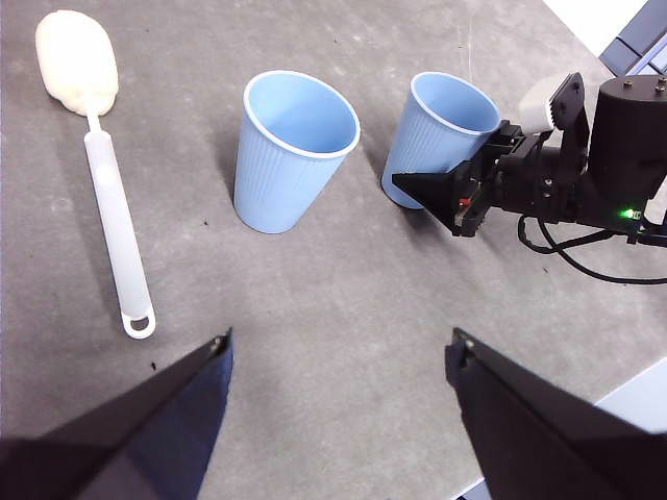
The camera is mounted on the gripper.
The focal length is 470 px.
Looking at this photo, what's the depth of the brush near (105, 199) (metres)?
Approximately 0.332 m.
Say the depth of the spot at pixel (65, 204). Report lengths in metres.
Approximately 0.338 m.
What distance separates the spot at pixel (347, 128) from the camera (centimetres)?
Approximately 34.7 cm.
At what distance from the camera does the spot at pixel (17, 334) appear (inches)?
Approximately 11.0 in.
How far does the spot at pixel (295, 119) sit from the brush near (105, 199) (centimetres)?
Approximately 15.1 cm.
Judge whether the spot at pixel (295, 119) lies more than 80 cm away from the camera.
No.
